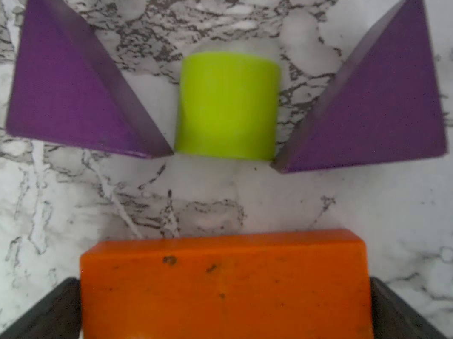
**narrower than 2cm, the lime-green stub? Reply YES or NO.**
NO.

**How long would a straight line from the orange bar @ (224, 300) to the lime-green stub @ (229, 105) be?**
5.4cm.

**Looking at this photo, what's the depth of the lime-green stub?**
8.7cm.

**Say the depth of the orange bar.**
8.6cm.

